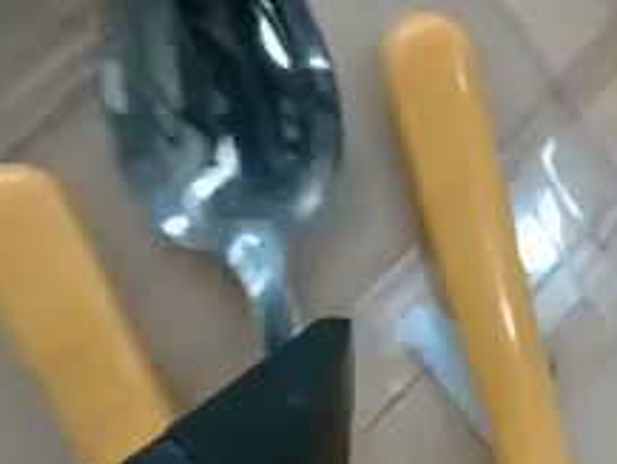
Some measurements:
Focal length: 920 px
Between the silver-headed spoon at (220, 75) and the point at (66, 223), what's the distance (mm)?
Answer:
36 millimetres.
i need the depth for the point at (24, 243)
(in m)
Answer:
0.161 metres.
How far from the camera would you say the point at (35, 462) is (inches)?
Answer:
6.5 inches.
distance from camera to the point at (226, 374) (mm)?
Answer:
170 millimetres.
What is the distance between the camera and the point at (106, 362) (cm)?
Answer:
16.1 centimetres.
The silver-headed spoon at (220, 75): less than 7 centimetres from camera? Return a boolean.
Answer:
False
